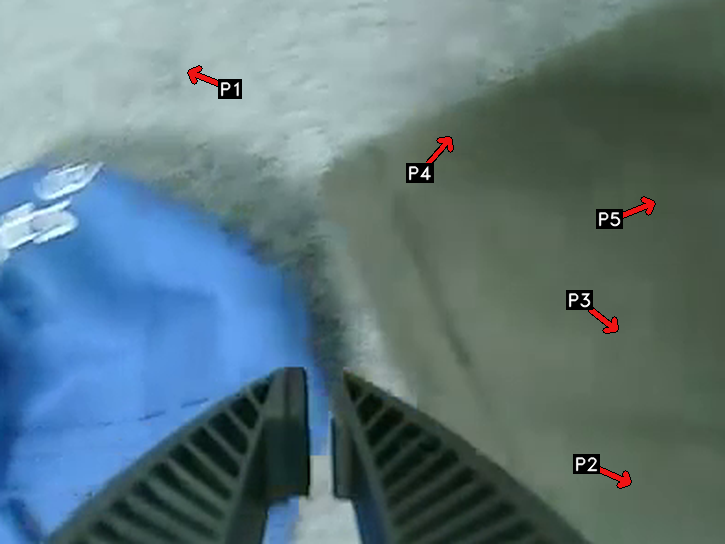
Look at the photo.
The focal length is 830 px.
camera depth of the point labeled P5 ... 24 cm.
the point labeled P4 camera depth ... 25 cm.
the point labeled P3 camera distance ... 24 cm.
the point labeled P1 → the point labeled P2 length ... 18 cm.
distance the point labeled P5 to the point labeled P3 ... 4 cm.
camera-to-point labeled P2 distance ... 24 cm.
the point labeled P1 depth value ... 26 cm.
